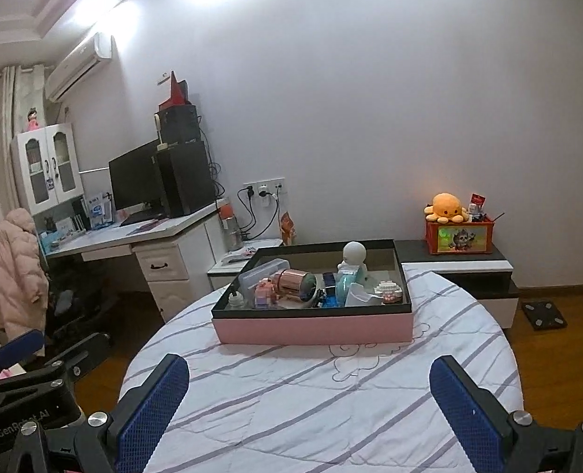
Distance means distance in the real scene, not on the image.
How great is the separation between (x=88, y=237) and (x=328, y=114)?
1.76 meters

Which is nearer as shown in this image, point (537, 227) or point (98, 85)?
point (537, 227)

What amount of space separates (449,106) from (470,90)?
16.1cm

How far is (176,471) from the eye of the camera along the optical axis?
7.90 inches

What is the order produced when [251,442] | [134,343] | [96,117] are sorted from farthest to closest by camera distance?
1. [96,117]
2. [134,343]
3. [251,442]

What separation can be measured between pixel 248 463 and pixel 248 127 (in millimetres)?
1560

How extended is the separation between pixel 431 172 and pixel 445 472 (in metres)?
1.42

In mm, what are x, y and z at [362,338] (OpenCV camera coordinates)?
(93, 133, 354)

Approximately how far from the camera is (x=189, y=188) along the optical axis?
1434 millimetres

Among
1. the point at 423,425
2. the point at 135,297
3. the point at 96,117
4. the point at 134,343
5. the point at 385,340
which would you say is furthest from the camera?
the point at 135,297

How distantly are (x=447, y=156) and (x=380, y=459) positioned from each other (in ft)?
4.74

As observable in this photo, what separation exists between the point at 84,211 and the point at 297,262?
7.796 ft

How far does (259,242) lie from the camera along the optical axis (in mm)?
1653

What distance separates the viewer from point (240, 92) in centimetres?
146.1

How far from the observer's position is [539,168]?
111.4 cm

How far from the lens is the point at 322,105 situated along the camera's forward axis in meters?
1.38

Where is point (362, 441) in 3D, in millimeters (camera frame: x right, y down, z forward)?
(66, 190, 215)

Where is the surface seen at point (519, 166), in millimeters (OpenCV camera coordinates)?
(1197, -427, 1161)

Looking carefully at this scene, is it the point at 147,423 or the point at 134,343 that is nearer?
the point at 147,423

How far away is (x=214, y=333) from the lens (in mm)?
437

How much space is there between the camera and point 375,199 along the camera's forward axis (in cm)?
146.4

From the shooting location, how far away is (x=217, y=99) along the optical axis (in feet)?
4.94

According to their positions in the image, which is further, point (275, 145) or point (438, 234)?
point (275, 145)
